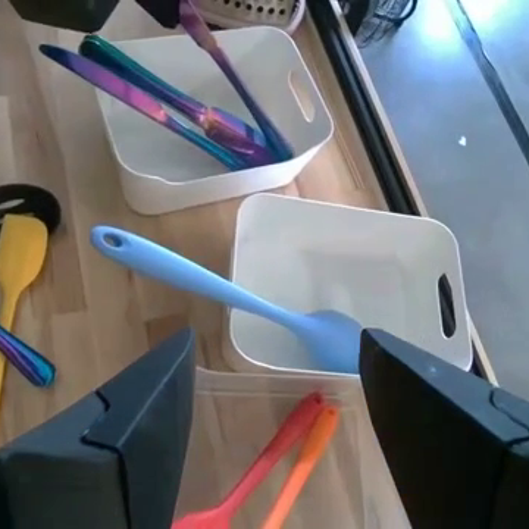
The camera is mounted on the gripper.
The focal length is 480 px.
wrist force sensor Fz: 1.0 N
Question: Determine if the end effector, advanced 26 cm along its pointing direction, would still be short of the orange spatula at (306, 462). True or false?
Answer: False.

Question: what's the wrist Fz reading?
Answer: 1.0 N

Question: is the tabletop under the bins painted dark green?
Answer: no, it's light wood

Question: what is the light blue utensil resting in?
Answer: a white bin

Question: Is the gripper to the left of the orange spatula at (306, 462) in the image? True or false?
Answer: True.

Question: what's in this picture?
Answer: Dark gripper fingers over a wooden table with white bins, a clear bin, and colorful utensils, including a light blue one and some shiny purple ones.

